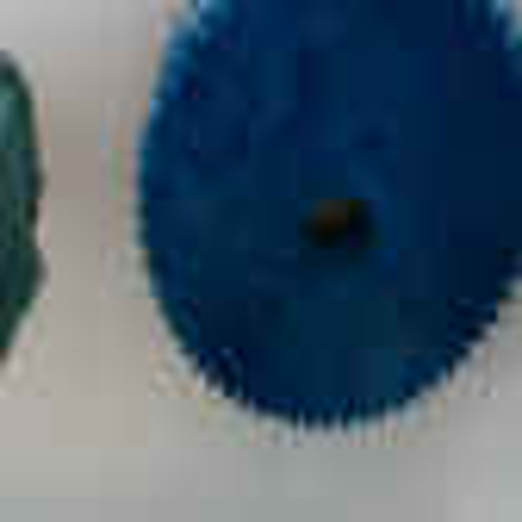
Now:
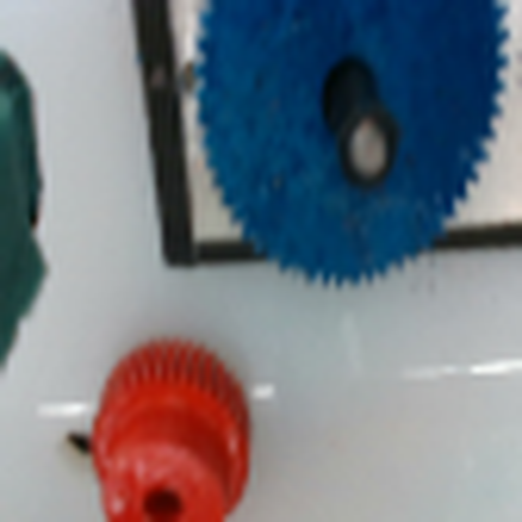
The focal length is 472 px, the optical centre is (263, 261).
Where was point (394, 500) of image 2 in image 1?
out of view
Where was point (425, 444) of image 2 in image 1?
out of view
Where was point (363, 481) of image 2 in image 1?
out of view
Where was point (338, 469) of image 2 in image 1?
out of view
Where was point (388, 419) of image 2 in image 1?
out of view
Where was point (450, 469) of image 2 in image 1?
out of view
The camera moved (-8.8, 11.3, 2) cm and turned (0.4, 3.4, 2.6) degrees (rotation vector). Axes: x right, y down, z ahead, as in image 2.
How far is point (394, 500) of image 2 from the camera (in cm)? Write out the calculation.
Match in image 1: out of view, so can't triangulate
Depth ~ 41.2 cm
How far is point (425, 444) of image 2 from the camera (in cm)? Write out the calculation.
Match in image 1: out of view, so can't triangulate
Depth ~ 38.5 cm
